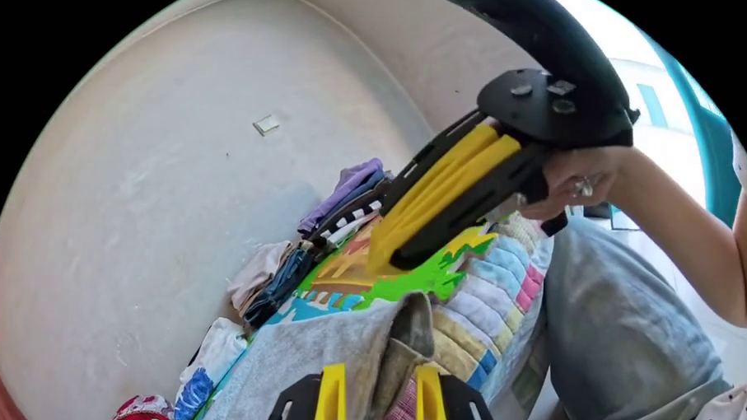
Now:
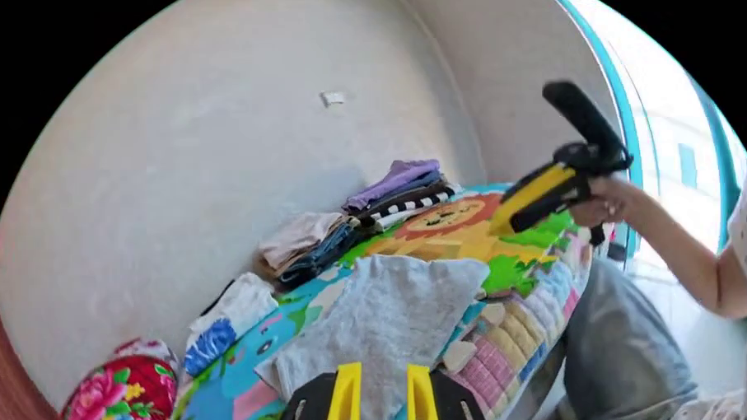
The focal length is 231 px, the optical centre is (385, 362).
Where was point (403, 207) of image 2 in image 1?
[351, 218]
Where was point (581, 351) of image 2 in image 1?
[564, 340]
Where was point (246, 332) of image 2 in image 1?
[222, 378]
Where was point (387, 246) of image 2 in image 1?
[334, 264]
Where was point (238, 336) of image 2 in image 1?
[215, 383]
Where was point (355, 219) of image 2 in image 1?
[306, 242]
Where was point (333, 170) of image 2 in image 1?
[286, 196]
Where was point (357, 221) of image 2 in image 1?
[308, 243]
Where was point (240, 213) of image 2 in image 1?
[204, 260]
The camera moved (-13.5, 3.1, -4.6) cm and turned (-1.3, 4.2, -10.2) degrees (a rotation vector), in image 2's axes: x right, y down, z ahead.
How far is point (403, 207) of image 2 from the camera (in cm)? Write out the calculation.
Match in image 1: (351, 218)
Lens distortion: too large to triangulate
Depth ~ 71.7 cm
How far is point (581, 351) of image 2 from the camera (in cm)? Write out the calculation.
Match in image 1: (564, 340)
Lens distortion: too large to triangulate
Depth ~ 37.4 cm
